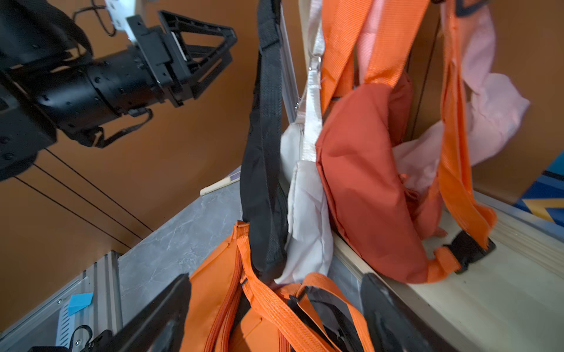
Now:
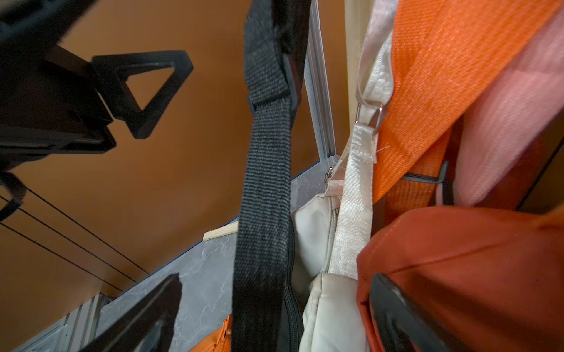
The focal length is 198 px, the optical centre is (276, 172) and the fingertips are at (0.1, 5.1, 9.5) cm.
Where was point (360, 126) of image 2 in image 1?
[312, 70]
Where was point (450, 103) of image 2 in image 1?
[346, 49]
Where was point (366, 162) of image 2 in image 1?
[316, 90]
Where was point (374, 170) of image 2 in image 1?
[320, 94]
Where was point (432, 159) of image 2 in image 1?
[346, 83]
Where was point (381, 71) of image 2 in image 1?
[319, 38]
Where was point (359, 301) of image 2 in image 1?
[317, 164]
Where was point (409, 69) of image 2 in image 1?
[330, 35]
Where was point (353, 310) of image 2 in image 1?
[315, 174]
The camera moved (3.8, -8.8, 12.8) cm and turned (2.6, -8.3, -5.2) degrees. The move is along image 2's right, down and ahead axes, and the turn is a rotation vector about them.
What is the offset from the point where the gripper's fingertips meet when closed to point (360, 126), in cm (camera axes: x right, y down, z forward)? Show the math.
Same point in image 1: (312, 70)
Lens distortion: small, but non-square pixels can throw off triangulation
Estimated depth: about 16.8 cm
Right of the camera: about 7.2 cm
Down from the camera: about -3.6 cm
Offset = (right, down, depth) - fingertips = (7.2, -3.6, 16.8) - (0.1, 5.1, 9.5) = (7.1, -8.7, 7.3) cm
Between the fingers? no
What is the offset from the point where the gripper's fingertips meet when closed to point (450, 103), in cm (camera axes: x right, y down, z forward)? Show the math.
Same point in image 1: (346, 49)
Lens distortion: small
Corrected for the turn = (346, 49) rotated by (-2.6, 8.3, 5.2) degrees = (389, 62)
Shift in x = 389 - 450 = -61 px
Pixels from centre = 389 - 276 = 113 px
Depth = (focal length * move right - pixels from centre * move ahead) / shift = (198 * 3.8 - 113 * 12.8) / (-61) = (752.4 - 1446.4) / (-61) = -694 / (-61) = 11.4 cm
Right of the camera: about 10.1 cm
Down from the camera: about -3.7 cm
Offset = (right, down, depth) - fingertips = (10.1, -3.7, 11.4) - (0.1, 5.1, 9.5) = (10.0, -8.8, 1.9) cm
Between the fingers? no
